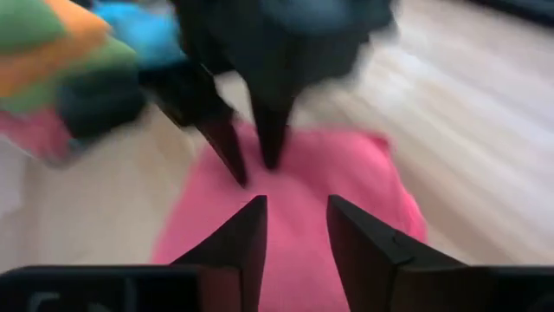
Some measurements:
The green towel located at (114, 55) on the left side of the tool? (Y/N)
Y
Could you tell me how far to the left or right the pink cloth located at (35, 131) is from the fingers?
left by 20 cm
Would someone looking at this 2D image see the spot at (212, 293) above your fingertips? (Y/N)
N
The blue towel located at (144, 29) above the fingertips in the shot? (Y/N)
Y
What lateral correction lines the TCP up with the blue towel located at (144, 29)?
left by 14 cm
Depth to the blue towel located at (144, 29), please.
roughly 28 cm
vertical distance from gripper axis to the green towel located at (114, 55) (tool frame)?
up by 5 cm
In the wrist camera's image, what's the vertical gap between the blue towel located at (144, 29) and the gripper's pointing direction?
up by 8 cm
